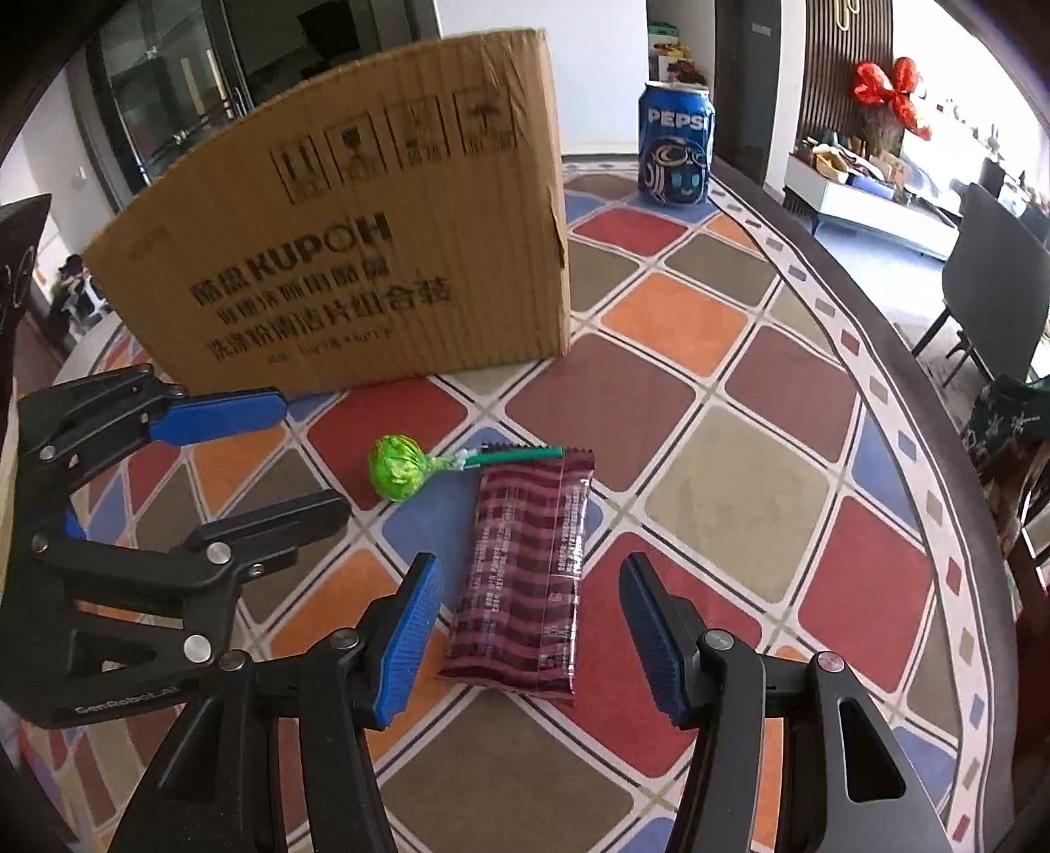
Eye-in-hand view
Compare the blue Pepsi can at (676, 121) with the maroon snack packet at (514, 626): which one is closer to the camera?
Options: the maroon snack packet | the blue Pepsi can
the maroon snack packet
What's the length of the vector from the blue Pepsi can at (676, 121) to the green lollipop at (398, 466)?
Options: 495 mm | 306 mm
306 mm
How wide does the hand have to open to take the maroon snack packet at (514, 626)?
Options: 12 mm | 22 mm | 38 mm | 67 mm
38 mm
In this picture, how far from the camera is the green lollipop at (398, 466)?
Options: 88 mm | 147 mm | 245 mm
147 mm
